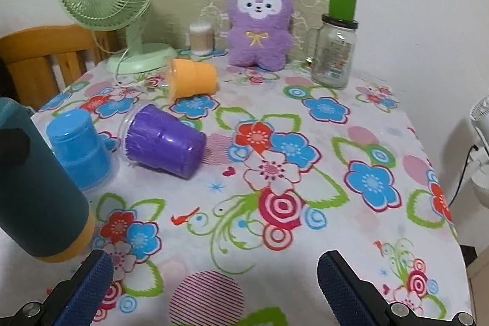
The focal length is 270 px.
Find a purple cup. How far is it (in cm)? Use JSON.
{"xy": [155, 140], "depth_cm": 26.8}
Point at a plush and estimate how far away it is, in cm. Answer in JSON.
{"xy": [261, 7], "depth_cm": 45.4}
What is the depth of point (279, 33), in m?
0.47
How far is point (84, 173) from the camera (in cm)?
27.0
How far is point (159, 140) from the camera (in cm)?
26.7
